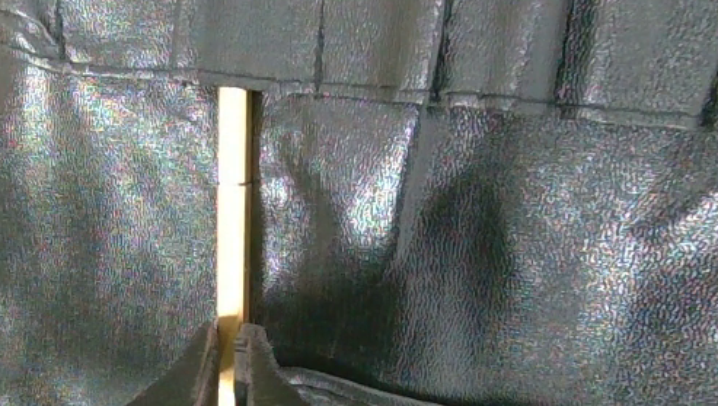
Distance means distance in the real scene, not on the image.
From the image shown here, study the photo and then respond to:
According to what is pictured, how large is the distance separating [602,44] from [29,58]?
12.3 centimetres

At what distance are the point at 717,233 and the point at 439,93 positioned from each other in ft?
0.180

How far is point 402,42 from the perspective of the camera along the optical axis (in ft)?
0.406

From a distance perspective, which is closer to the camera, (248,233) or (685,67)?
(685,67)

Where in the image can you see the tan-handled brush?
(235, 203)

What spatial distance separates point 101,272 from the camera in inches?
6.03

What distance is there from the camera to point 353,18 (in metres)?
0.127

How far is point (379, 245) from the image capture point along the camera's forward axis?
0.442ft

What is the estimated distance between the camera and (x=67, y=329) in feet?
0.520

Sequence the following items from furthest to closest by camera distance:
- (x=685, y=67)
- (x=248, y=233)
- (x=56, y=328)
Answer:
(x=56, y=328), (x=248, y=233), (x=685, y=67)

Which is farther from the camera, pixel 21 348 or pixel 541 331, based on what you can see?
pixel 21 348

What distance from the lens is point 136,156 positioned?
0.145 meters

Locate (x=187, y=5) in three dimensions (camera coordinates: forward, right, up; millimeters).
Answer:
(134, -37, 43)

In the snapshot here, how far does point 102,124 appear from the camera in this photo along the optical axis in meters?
0.145

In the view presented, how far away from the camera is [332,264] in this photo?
13.8 centimetres

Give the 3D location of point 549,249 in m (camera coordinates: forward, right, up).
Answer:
(0.128, 0.036, -0.009)

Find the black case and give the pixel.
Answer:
[551,277]

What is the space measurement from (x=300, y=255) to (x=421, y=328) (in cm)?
3.1

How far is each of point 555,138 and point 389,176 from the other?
3.1 cm
